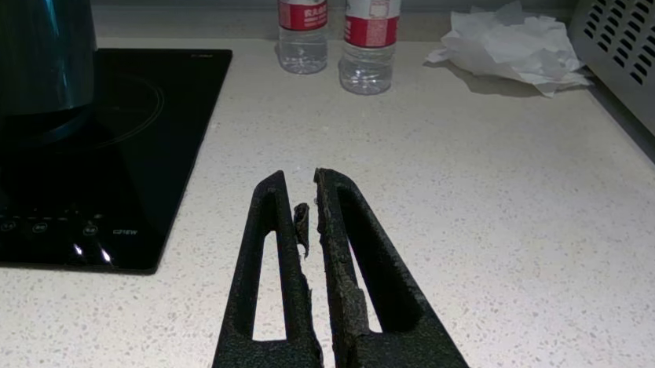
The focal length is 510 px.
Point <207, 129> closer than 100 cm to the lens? Yes.
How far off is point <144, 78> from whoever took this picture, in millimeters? About 641 mm from the camera.
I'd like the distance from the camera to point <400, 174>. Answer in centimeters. I'd estimate 50.6 cm.
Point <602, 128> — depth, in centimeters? About 59.1 cm.
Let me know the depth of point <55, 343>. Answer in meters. The depth is 0.331 m.
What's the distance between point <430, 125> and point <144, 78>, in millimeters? Roughly 368 mm in a straight line.
